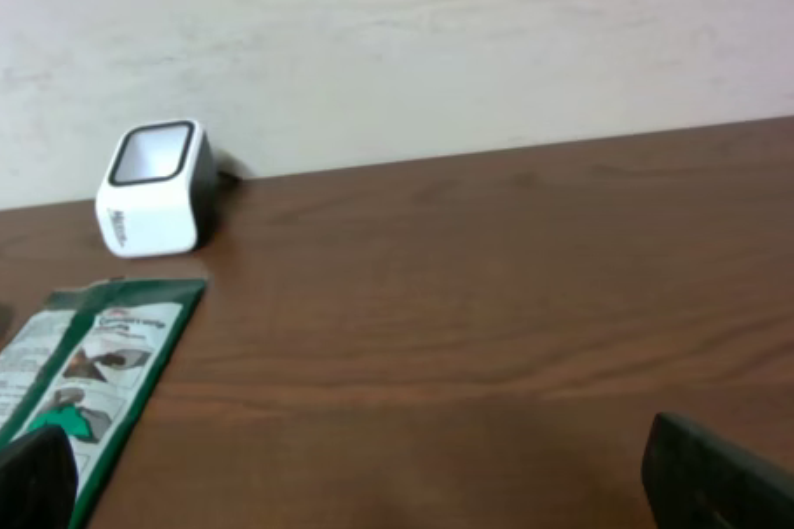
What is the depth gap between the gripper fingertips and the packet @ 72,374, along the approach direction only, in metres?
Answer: Approximately 0.226m
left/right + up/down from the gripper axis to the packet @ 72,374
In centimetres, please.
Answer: 17.8cm left and 14.2cm down
